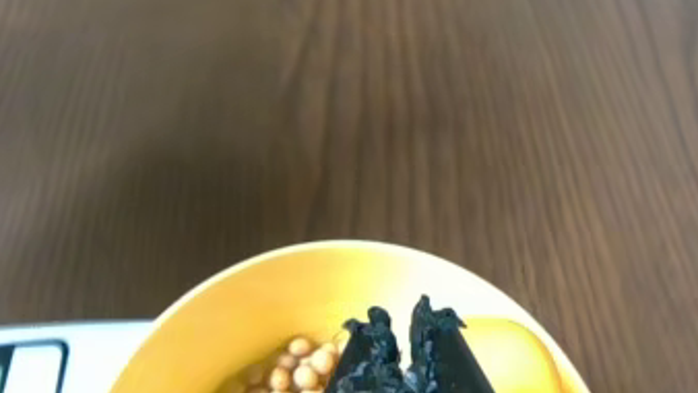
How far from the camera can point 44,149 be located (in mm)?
284

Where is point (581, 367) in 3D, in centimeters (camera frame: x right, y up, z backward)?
(8.8, -6.4, -25.5)

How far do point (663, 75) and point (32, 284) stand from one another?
1.038 ft

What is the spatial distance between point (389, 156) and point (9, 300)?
15.8cm

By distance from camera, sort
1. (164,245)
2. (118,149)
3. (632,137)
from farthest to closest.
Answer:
(632,137) → (118,149) → (164,245)

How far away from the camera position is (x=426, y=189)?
11.54 inches

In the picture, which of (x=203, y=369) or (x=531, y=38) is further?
(x=531, y=38)

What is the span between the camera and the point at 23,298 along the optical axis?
0.250 m

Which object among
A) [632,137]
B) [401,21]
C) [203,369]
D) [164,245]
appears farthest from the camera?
[401,21]

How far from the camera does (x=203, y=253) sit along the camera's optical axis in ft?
0.873

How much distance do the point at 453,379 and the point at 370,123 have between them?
23.9cm

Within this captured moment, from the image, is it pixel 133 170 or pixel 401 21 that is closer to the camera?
pixel 133 170

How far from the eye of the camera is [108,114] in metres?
0.298

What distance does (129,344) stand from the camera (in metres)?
0.221

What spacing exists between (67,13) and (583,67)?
264 millimetres

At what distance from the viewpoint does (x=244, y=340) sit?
0.185 metres

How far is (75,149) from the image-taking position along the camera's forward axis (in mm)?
286

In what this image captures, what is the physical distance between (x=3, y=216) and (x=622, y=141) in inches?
10.82

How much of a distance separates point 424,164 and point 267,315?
0.137 meters

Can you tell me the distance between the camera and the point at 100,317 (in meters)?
0.248

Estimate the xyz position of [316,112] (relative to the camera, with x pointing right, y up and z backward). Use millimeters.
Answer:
(-14, 39, -310)

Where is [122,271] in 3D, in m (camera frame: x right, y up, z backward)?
(-0.084, -0.028, -0.259)

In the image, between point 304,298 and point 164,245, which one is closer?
point 304,298
